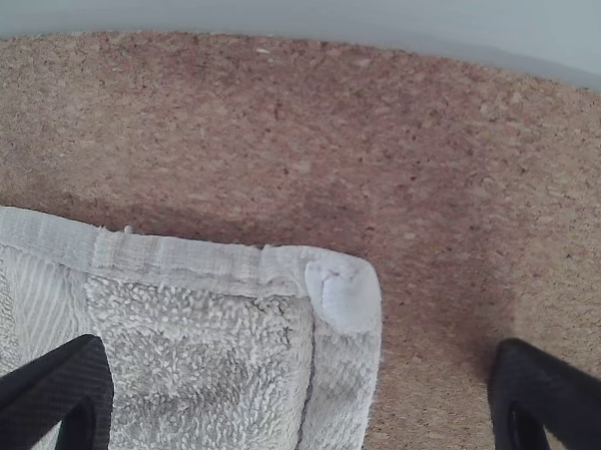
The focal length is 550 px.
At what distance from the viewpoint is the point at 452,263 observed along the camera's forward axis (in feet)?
0.322

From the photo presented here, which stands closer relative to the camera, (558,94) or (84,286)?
(558,94)

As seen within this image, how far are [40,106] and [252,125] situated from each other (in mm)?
51

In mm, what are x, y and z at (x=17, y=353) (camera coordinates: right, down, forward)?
(-77, 34, 126)

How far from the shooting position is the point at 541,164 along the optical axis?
89mm

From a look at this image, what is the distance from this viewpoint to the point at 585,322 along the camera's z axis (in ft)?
0.313

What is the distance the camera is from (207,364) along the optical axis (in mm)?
111

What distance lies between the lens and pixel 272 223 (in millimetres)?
103

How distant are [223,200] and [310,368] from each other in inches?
1.50

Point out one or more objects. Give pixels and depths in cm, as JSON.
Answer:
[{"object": "towel", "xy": [198, 330], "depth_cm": 10.8}]

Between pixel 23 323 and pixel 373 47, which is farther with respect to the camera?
pixel 23 323

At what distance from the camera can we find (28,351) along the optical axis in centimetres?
12.4

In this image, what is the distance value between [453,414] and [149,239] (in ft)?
0.240

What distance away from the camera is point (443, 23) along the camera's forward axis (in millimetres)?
91

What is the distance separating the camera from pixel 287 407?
110 millimetres

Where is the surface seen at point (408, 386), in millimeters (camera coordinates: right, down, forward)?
(22, 33, 107)

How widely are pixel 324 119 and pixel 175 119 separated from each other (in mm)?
29
